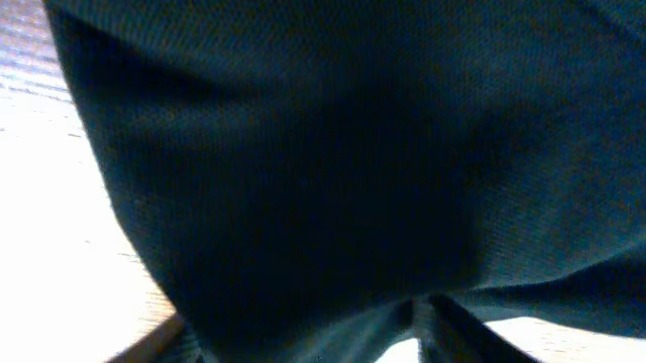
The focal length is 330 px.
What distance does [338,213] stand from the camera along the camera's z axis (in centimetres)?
8.0

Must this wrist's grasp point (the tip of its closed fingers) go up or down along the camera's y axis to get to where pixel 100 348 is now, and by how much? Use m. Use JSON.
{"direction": "down", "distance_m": 0.019}

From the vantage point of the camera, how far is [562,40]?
2.65 inches

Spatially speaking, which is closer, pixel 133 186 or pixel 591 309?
pixel 133 186

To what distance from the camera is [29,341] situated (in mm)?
100

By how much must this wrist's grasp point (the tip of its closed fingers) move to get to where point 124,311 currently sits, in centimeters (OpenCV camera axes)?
(-5.9, 0.5, 0.2)

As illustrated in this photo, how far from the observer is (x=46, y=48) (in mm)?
63

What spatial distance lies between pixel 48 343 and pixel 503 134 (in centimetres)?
14.4

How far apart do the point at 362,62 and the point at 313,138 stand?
19mm

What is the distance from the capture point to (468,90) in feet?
0.24

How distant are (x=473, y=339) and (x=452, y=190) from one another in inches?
1.34

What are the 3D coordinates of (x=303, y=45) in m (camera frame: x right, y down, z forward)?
(-0.004, -0.027, 0.064)

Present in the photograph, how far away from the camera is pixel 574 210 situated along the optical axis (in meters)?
0.09

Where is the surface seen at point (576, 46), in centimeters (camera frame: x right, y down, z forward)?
(5.3, -2.9, 6.8)

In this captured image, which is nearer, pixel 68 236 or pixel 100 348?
pixel 68 236

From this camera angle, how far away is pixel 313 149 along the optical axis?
0.246 feet

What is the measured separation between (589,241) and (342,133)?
7.5 cm

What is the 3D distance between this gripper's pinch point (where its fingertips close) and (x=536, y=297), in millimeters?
67

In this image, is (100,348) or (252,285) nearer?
(252,285)

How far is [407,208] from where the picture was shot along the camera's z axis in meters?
0.08

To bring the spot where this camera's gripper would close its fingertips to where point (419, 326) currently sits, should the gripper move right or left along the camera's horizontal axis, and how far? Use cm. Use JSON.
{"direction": "right", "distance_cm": 2.7}

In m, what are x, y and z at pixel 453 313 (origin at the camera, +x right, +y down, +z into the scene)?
(0.028, 0.029, 0.072)

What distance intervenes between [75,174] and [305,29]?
62mm

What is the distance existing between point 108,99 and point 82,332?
78mm

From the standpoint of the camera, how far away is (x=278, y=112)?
0.233 feet
